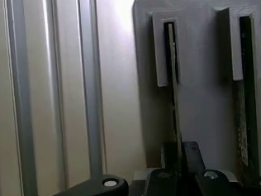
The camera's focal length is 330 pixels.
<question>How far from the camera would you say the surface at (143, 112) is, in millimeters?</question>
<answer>180 millimeters</answer>
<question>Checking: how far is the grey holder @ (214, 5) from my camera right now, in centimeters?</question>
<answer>17 centimeters</answer>
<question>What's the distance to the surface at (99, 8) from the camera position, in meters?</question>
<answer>0.18 meters</answer>
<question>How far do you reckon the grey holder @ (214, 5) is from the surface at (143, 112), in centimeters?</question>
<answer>7 centimeters</answer>
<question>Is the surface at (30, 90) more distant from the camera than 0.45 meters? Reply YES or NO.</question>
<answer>NO</answer>
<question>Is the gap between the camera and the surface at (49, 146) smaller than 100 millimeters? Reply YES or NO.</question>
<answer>NO</answer>
